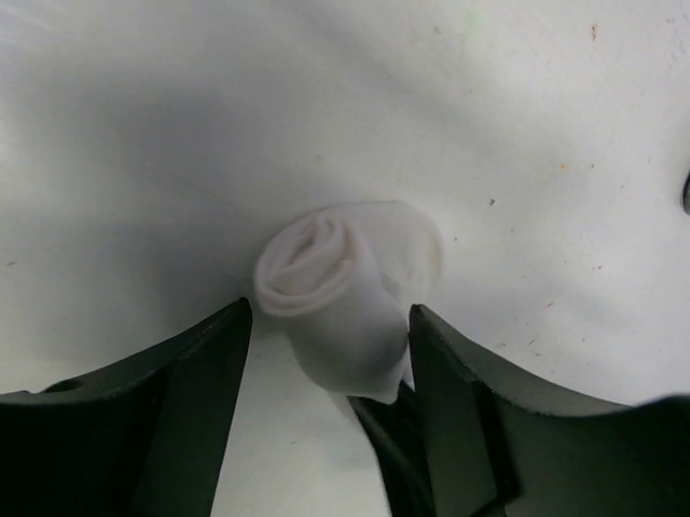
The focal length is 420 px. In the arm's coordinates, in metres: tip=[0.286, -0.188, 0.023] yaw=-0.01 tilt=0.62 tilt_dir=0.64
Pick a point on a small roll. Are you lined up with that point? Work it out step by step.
Small roll: at (317, 277)
Spot straight below the gripper: (326, 311)
Gap right in the picture: about -0.003 m
Gap up in the picture: about 0.016 m
Picture right, in the arm's axes = (cos(yaw), sin(yaw)) = (cos(-0.01), sin(-0.01)) = (1.000, -0.010)
Picture up, in the arm's axes = (-sin(yaw), cos(yaw)) = (0.010, 1.000)
Move = gap right * picture right + gap up * picture up = -0.003 * (1.000, -0.010) + 0.016 * (0.010, 1.000) = (-0.003, 0.016) m
Goal = tip + move = (0.286, -0.188) + (-0.003, 0.016) = (0.283, -0.172) m
Distance to move = sqrt((-0.003)^2 + 0.016^2) = 0.016 m
Lined up (within 0.02 m)? 0.016 < 0.02, so yes
